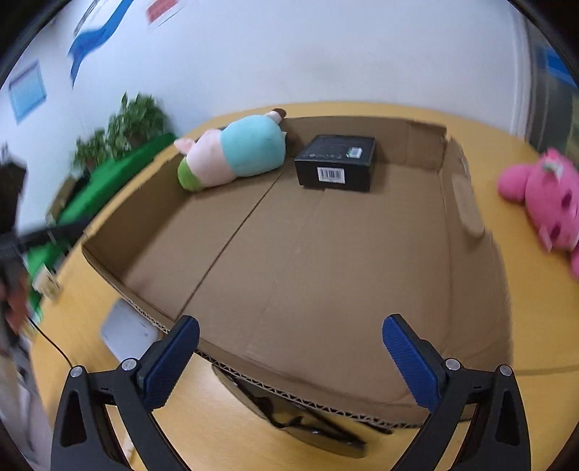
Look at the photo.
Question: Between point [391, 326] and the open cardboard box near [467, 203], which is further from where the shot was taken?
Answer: open cardboard box near [467, 203]

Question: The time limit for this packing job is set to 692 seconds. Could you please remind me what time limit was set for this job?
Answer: 692 seconds

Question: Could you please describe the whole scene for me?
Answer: An open brown cardboard box sits on a light wooden table, with a pink, white, blue and green plush toy and a small black box towards its far side. A pink plush toy is at the right edge, and green plants stand in the left background near a pale wall. Black gripper fingers with blue parts reach in from the bottom of the view.

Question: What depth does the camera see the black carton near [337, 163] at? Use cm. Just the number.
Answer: 25.9

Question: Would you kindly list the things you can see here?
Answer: Cardboard box, plush toys, small black box, green plants, wooden table, black gripper fingers

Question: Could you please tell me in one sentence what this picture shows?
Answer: A robot's gripper is over a wooden table holding an open cardboard box, with a pastel plush toy and a small black box in the box's far part.

